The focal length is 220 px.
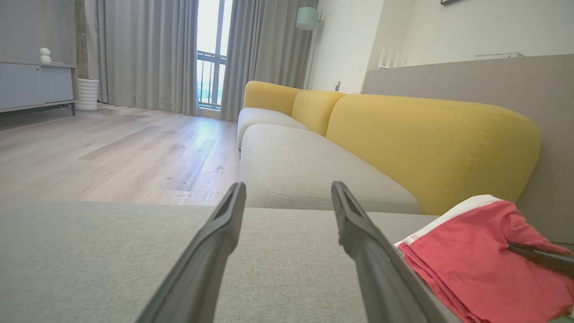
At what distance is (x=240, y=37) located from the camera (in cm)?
317.9

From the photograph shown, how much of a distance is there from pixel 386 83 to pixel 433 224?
1.502 m

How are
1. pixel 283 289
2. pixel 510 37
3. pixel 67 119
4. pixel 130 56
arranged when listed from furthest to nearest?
pixel 130 56
pixel 67 119
pixel 510 37
pixel 283 289

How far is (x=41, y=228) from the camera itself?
0.271 meters

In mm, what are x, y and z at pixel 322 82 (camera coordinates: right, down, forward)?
(448, -1124, 2772)

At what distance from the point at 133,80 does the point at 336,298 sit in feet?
12.789

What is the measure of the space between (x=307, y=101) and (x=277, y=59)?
162.1cm

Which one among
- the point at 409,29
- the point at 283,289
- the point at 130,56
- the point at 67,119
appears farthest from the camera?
the point at 130,56

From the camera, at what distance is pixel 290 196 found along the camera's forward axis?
0.590 m

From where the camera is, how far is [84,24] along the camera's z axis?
225.6 cm

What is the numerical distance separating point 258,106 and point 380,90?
1.515 metres

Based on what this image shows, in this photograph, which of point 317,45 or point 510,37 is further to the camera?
point 317,45

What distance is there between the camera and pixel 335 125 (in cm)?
155.2

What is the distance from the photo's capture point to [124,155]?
4.779 feet

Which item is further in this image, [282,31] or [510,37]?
[282,31]

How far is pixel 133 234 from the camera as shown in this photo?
0.286 metres

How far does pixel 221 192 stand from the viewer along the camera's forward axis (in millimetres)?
1230

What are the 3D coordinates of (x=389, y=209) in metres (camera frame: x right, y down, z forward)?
(0.312, 0.116, 0.662)

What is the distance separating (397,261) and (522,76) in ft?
3.758

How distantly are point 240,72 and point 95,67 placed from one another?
6.341 ft

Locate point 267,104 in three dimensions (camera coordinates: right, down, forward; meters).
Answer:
(-0.237, -0.819, 2.694)

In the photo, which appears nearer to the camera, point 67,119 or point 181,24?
point 67,119

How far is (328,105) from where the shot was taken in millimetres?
1683
